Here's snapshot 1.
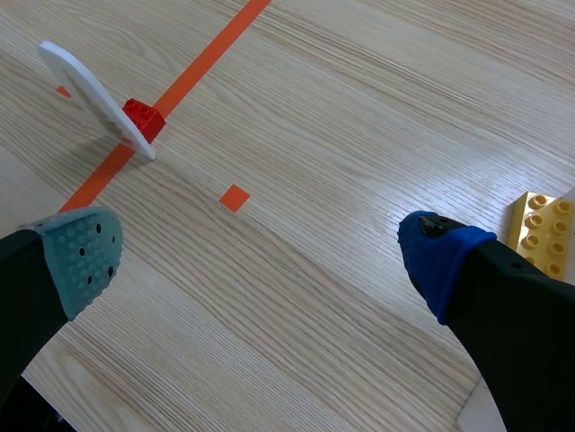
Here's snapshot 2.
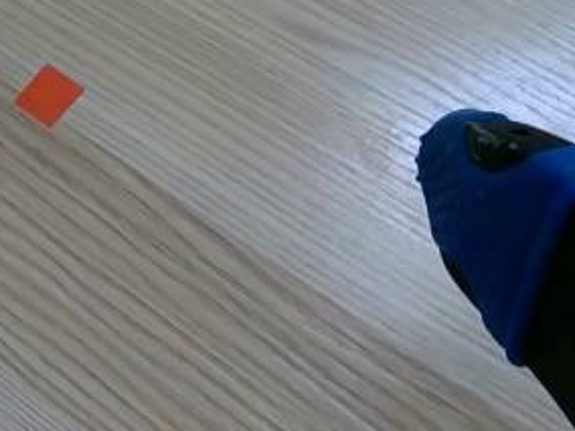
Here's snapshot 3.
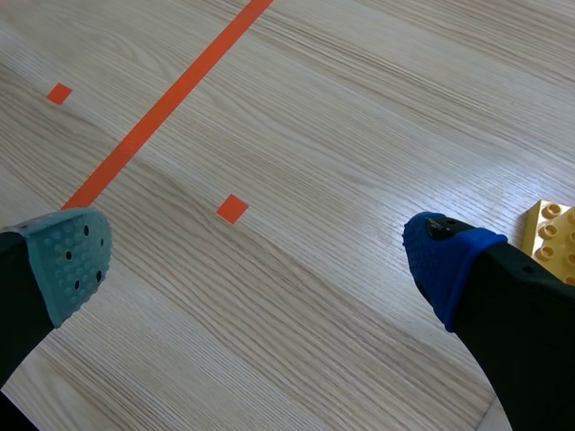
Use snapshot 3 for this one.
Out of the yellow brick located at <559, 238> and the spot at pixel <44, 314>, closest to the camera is the spot at pixel <44, 314>.
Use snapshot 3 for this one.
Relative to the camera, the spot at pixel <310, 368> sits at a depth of 0.261 m.
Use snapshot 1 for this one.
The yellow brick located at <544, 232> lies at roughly 0.255 m from the camera.
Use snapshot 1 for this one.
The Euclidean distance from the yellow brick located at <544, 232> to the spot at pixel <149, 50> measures 0.391 m.
